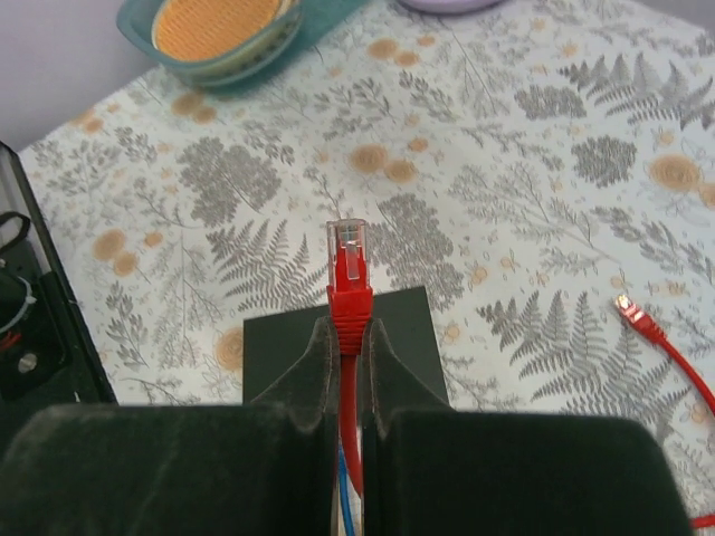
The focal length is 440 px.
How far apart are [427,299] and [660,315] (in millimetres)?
181

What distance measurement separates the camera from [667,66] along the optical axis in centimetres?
45.2

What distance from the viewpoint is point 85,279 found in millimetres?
469

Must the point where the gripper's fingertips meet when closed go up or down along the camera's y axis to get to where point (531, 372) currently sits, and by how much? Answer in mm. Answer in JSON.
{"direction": "down", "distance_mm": 58}

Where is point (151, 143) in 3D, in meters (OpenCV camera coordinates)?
(-0.263, -0.165, 0.555)

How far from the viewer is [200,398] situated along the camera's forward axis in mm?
380

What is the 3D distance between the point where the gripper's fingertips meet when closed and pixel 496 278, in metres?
0.260

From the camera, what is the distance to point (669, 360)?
322 mm

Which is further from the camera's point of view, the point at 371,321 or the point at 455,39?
the point at 455,39

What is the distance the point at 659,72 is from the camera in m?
0.451

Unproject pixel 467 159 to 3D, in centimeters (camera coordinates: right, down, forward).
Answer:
(11.1, -11.6, 44.6)

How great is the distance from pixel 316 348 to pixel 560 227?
34.1 centimetres

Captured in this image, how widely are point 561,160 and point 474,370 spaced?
0.227 m

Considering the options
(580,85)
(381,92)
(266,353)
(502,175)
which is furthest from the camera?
(381,92)

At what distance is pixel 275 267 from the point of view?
0.429 m

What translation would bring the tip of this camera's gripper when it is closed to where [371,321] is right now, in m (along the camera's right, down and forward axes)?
(0.006, -0.004, -0.011)

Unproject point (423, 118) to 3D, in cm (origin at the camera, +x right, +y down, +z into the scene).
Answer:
(7.3, -17.0, 48.3)

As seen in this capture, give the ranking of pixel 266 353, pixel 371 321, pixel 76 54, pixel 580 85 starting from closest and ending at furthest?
pixel 371 321, pixel 266 353, pixel 580 85, pixel 76 54

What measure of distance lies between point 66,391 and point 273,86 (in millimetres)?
417

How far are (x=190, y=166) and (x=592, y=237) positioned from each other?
438mm

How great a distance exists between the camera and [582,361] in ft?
1.096

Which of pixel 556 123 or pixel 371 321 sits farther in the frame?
pixel 556 123

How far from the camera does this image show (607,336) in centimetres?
33.9

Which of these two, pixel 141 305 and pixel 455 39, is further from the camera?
pixel 455 39

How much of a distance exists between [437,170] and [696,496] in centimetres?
32.9

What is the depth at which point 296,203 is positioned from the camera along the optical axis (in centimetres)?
46.1

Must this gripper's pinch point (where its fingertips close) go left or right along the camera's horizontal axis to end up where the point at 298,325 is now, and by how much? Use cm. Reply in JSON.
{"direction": "left", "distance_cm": 4.8}
